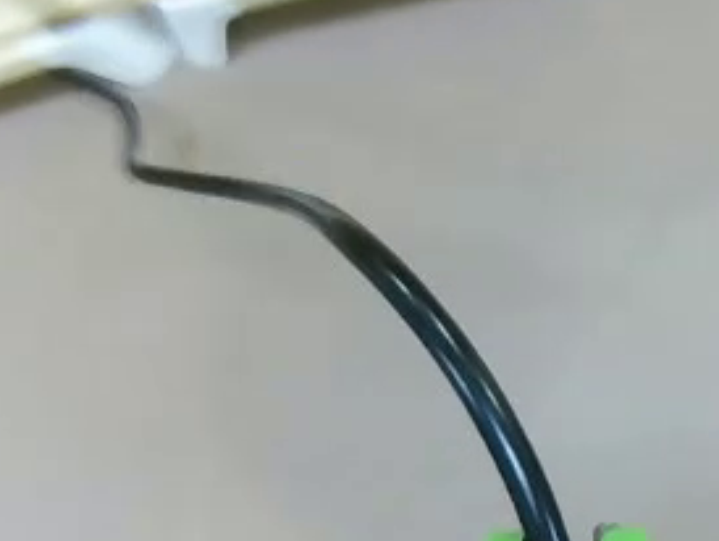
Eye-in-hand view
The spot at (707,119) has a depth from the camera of 377 millimeters.
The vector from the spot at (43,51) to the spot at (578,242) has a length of 262 millimeters.
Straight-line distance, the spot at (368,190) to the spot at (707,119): 149 millimeters.
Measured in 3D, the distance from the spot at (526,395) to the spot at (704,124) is 136 millimeters.
